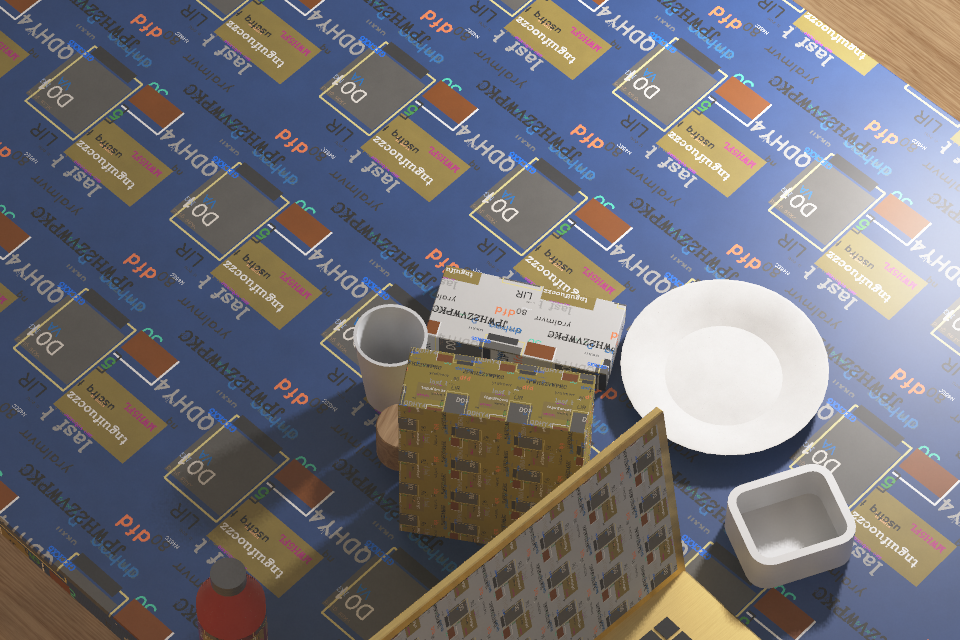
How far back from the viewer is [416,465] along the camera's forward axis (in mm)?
3239

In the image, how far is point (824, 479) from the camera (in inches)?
130.98

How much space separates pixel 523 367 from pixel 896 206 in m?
0.516

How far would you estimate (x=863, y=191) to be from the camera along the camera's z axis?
11.623 ft

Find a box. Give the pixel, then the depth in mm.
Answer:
[485, 441], 3186 mm

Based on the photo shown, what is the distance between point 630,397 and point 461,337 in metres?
0.162

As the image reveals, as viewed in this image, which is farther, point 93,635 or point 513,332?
point 93,635

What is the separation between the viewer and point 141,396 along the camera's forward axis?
11.189 feet

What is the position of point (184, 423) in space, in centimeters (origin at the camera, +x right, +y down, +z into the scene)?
(-26.4, 9.3, 339.5)

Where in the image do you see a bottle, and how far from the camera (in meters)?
(231, 604), 3.146 meters

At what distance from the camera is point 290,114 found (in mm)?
3584

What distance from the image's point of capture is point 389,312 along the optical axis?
132.24 inches

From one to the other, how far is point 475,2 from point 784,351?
49.0 centimetres

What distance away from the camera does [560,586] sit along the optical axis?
10.415 ft

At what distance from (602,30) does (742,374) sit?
0.410m

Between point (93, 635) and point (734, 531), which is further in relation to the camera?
point (93, 635)

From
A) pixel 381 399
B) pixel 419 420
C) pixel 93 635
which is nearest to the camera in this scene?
pixel 419 420

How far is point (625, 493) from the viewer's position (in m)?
3.171

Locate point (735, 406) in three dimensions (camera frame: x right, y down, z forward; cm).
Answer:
(22.9, 7.8, 340.7)
